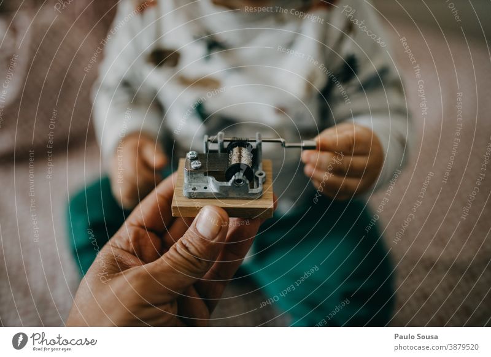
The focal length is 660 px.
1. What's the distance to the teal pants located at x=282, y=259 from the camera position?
The camera is 490 mm from the teal pants located at x=282, y=259.
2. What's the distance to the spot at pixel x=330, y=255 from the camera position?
The camera is 484 mm from the spot at pixel x=330, y=255.
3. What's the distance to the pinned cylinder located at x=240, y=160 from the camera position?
The camera is 394 mm from the pinned cylinder located at x=240, y=160.
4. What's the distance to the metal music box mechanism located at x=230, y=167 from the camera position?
The camera is 393 mm from the metal music box mechanism located at x=230, y=167.
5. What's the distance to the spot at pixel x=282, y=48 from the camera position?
The camera is 482 mm from the spot at pixel x=282, y=48.
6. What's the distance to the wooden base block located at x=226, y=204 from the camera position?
The camera is 396 mm from the wooden base block located at x=226, y=204.
